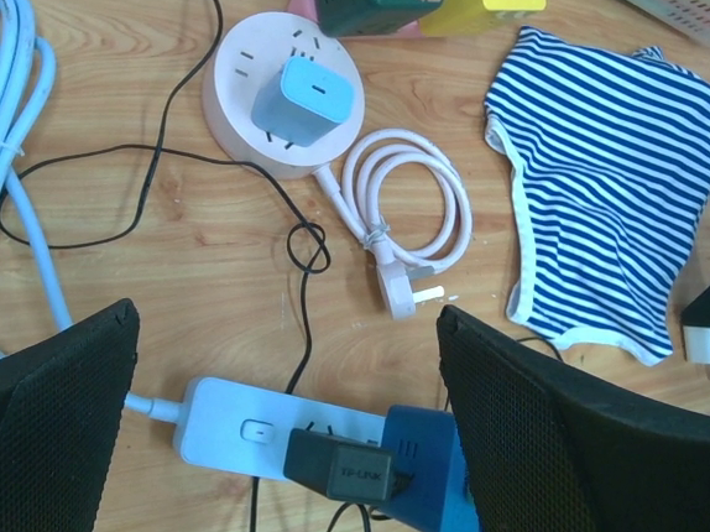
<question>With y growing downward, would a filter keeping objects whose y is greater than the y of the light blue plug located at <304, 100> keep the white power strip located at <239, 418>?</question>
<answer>Yes</answer>
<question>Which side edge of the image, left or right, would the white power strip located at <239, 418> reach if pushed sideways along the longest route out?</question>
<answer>Right</answer>
